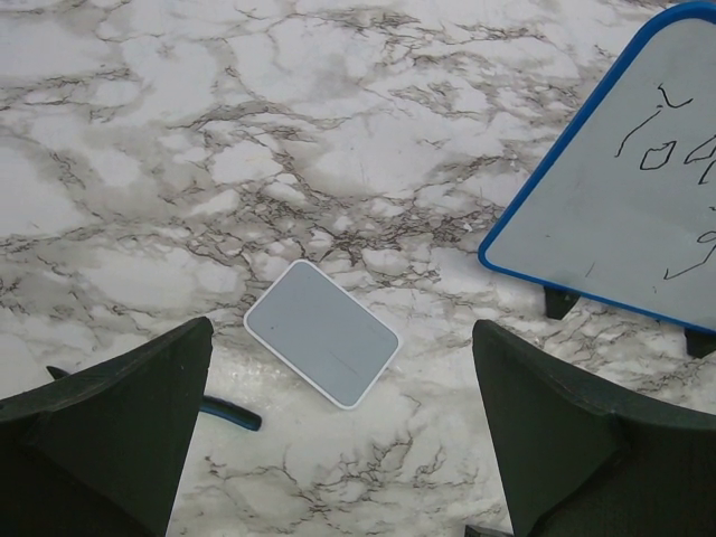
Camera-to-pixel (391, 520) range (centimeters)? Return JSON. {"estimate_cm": 31.0}
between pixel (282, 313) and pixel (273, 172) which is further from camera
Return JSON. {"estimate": "pixel (273, 172)"}
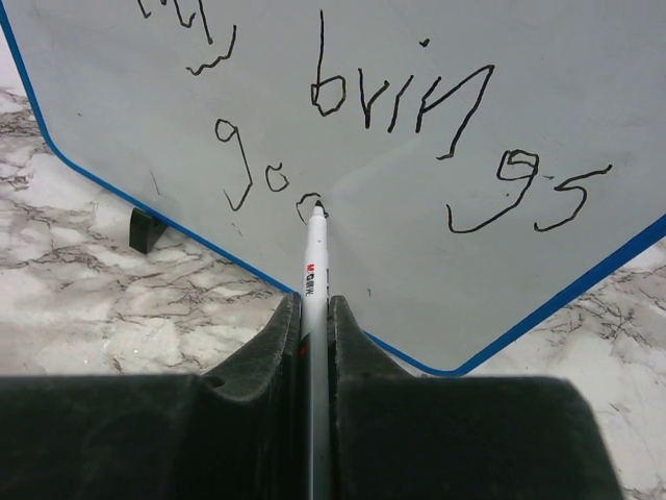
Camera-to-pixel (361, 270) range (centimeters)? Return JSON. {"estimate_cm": 19.8}
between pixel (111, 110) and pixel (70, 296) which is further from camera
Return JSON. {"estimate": "pixel (70, 296)"}
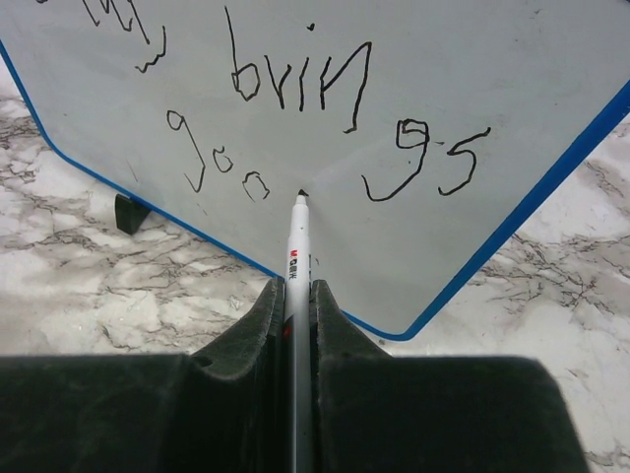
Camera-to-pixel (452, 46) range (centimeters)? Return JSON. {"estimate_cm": 11.3}
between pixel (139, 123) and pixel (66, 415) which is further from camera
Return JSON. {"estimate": "pixel (139, 123)"}
